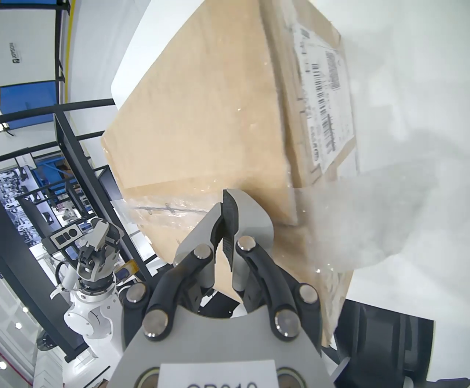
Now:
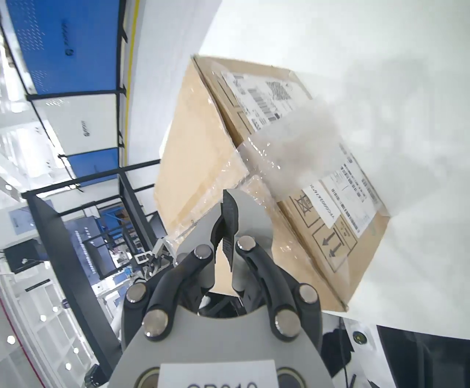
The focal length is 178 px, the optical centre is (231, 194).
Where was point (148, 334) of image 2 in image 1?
on the gripper
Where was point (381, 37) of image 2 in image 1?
out of view
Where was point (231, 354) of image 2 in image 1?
on the gripper
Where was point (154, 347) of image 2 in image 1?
on the gripper
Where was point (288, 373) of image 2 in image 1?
on the gripper
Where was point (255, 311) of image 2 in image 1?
on the gripper
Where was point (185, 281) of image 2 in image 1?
on the gripper
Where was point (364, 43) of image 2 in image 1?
out of view
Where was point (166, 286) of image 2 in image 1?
on the gripper
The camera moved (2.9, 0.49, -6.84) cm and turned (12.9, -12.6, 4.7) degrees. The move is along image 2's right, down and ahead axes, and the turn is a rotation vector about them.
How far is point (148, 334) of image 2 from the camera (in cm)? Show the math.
Same point in image 1: it moves with the camera, so can't triangulate
Estimated depth ≈ 5.1 cm
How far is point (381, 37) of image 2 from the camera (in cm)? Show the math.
Same point in image 1: out of view, so can't triangulate
Estimated depth ≈ 16.0 cm
